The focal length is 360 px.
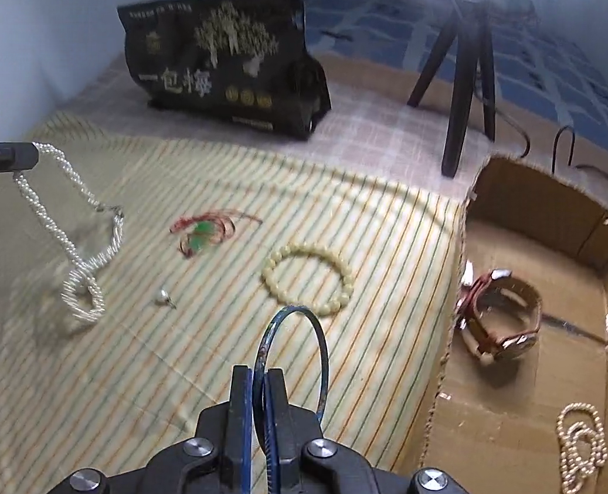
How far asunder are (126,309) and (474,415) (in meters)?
0.248

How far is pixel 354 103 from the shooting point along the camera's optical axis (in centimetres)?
40.6

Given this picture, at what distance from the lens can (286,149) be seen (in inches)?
13.79

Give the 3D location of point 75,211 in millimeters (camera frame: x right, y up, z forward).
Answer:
(-217, 39, 296)

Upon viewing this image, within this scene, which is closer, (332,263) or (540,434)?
(540,434)

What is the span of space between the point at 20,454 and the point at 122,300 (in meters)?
0.146

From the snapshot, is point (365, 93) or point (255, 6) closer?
point (255, 6)

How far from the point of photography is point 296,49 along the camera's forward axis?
285 mm

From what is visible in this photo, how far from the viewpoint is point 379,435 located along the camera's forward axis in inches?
7.33

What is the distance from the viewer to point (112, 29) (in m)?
0.482

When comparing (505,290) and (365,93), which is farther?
(365,93)

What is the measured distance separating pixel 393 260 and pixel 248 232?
11.3 cm

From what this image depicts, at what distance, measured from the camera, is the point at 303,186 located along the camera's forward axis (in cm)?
30.9

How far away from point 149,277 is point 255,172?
13.5 centimetres

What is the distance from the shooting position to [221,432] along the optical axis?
0.278 feet

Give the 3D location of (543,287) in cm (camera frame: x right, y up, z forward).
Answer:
(19.4, -2.7, 24.3)

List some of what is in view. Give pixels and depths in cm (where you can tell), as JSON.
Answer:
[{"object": "cream bead bracelet", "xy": [309, 276]}, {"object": "small pearl strand", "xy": [580, 446]}, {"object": "thin blue bangle", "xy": [298, 355]}, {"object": "pearl necklace", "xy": [84, 261]}, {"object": "brown-strapped watch", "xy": [503, 323], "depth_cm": 22.6}, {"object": "black printed bag", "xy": [227, 56], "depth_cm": 32.0}]

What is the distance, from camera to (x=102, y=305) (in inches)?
9.36
